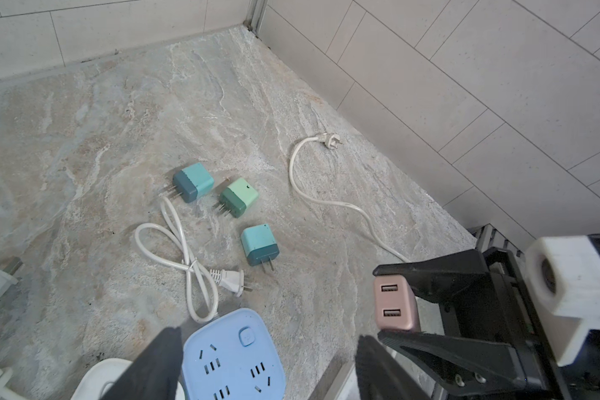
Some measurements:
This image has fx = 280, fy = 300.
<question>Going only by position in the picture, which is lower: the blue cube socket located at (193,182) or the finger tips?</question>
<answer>The finger tips.</answer>
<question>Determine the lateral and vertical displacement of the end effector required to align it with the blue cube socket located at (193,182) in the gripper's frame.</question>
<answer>Left by 10.1 centimetres / down by 9.6 centimetres.</answer>
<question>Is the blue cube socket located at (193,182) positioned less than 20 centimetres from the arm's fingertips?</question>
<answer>No.</answer>
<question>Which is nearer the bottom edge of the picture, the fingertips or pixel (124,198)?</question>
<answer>The fingertips.</answer>
